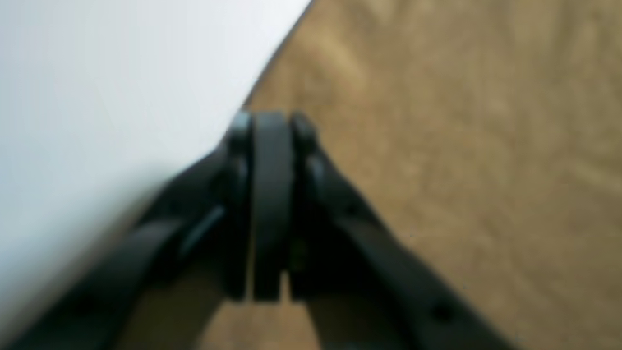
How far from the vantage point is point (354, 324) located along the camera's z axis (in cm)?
8.0

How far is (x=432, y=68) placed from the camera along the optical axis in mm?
170

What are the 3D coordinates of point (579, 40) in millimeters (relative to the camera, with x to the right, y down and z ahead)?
(106, -53, 189)

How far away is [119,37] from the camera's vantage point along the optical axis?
13.9 centimetres

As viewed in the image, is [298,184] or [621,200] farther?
[621,200]

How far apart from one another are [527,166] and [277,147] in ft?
0.39

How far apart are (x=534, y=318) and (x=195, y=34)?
0.16m

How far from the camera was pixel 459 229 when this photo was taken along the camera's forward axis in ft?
0.56

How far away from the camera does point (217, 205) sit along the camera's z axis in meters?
0.09

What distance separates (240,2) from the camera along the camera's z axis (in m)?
0.15

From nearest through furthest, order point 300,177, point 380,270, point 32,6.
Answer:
point 380,270
point 300,177
point 32,6

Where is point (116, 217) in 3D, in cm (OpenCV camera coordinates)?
(-6.3, 1.4, 13.8)

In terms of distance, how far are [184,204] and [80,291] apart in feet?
0.09

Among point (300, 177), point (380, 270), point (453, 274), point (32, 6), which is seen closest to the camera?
point (380, 270)

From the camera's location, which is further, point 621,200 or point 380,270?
point 621,200

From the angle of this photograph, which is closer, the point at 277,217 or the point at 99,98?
the point at 277,217

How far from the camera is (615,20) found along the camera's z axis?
19.4cm

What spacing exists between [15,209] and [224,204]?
3.31 inches

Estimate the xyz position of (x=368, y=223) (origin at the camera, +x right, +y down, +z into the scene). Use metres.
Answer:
(0.010, 0.009, 0.085)

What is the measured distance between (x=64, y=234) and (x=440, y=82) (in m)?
0.14

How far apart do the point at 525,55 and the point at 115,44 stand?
0.15 m

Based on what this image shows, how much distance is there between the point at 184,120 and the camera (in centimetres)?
14.4

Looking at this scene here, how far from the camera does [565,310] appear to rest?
7.27 inches
